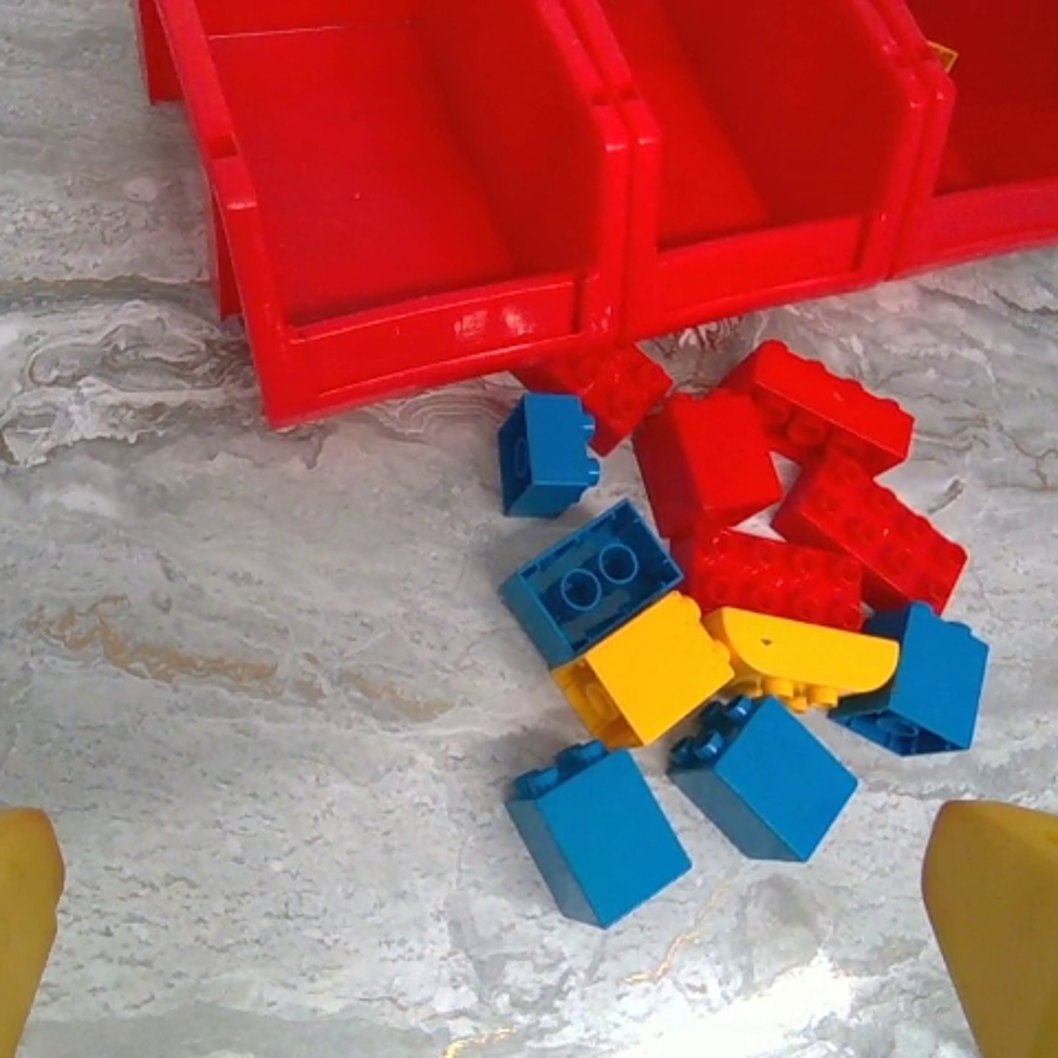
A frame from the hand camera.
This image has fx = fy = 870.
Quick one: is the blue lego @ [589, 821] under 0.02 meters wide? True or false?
false
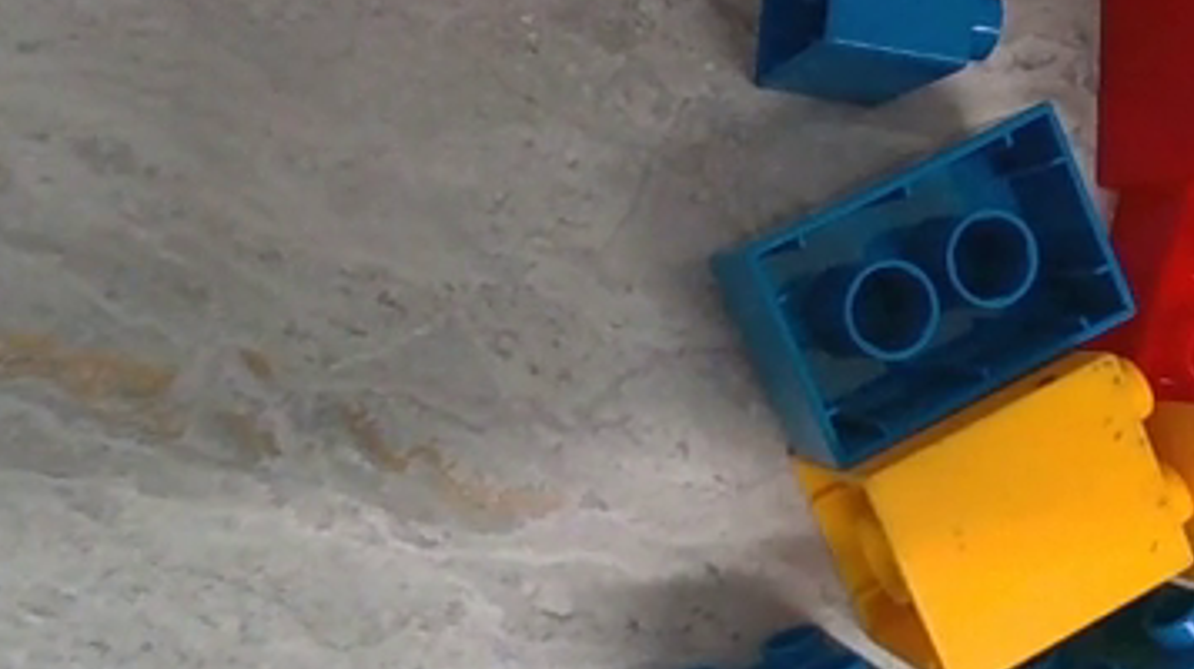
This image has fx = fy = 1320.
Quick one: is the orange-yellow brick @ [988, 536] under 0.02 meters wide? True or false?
false
